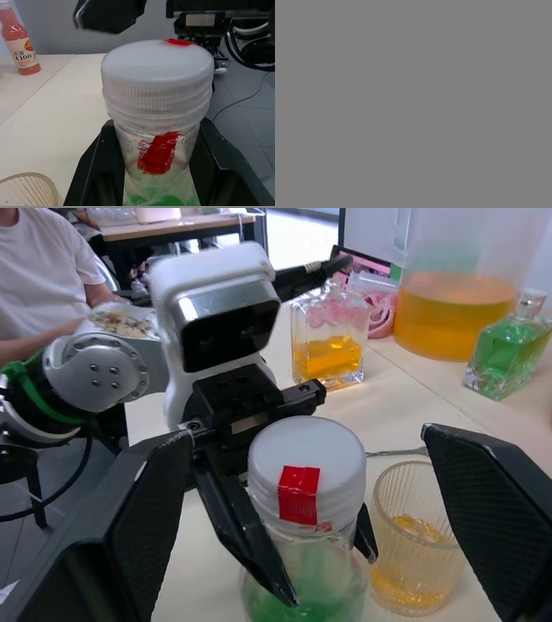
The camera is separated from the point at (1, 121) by 13.4 inches.
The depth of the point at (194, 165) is 2.8 inches.
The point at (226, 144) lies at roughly 2.4 inches from the camera.
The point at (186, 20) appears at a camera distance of 5.1 inches.
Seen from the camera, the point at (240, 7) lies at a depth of 4.0 inches.
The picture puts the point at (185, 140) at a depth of 2.4 inches.
